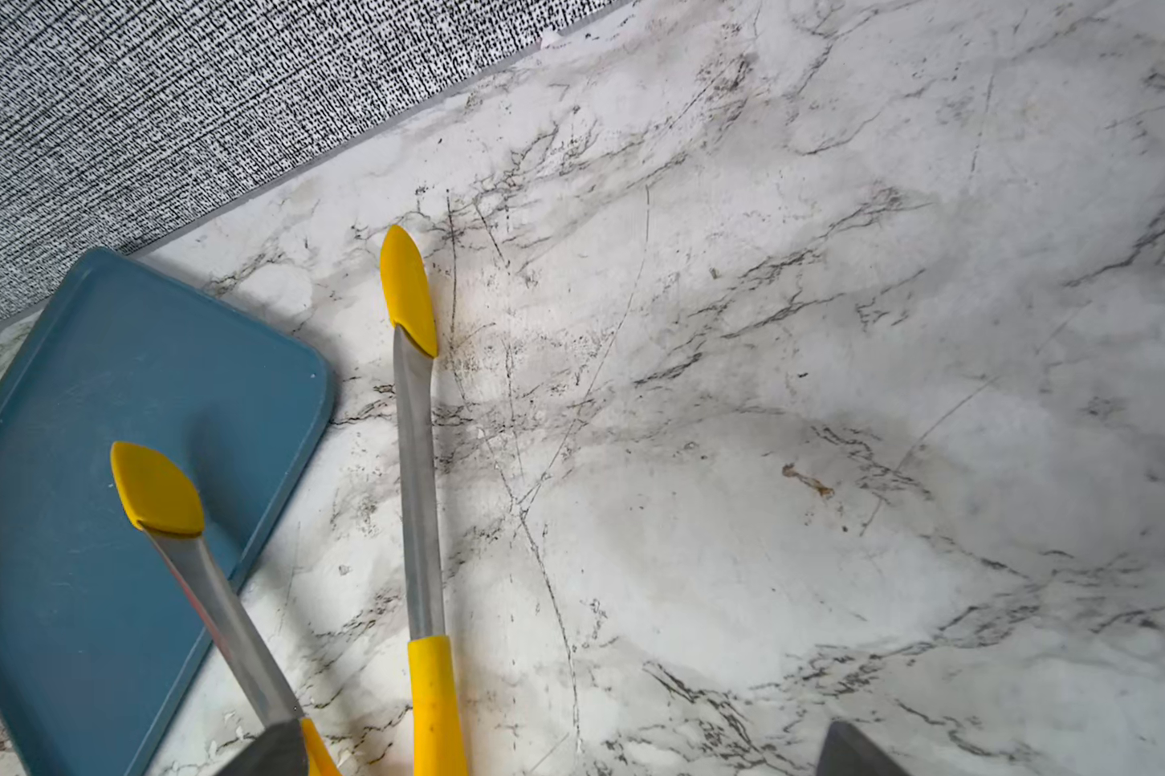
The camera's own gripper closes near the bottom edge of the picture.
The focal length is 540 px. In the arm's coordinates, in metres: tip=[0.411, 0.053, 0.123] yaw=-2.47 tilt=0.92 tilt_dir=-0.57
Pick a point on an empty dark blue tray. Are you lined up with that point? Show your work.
Empty dark blue tray: pixel (83, 485)
Spot straight below the gripper: (683, 728)
Error right in the picture: about -0.406 m
Error up in the picture: about 0.130 m
Picture right, in the arm's axes = (cos(yaw), sin(yaw)) = (cos(-2.47), sin(-2.47)) = (-0.783, -0.622)
Picture up, in the arm's axes = (-sin(yaw), cos(yaw)) = (0.622, -0.783)
Move = error right * picture right + error up * picture up = -0.406 * (-0.783, -0.622) + 0.130 * (0.622, -0.783) = (0.399, 0.151) m
Goal = tip + move = (0.411, 0.053) + (0.399, 0.151) = (0.810, 0.204) m
Length of the move = sqrt(0.399^2 + 0.151^2) = 0.427 m
Lined up (within 0.02 m)? 0.427 >= 0.02, so no
